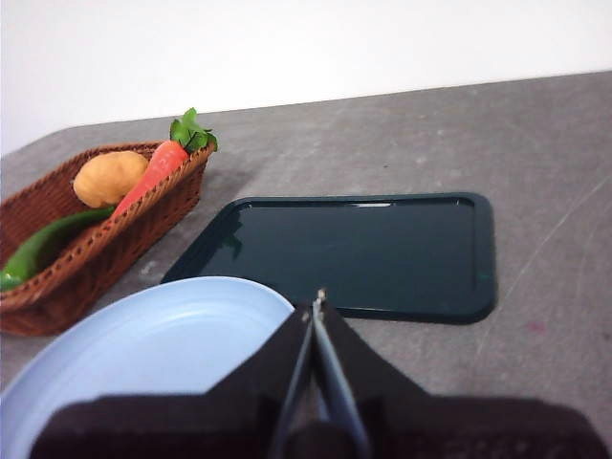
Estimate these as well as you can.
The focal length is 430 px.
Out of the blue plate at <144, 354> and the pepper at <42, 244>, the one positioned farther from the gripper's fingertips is the pepper.
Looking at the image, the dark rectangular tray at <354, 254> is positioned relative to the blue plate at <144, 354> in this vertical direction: up.
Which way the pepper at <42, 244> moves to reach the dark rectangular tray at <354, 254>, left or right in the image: right.
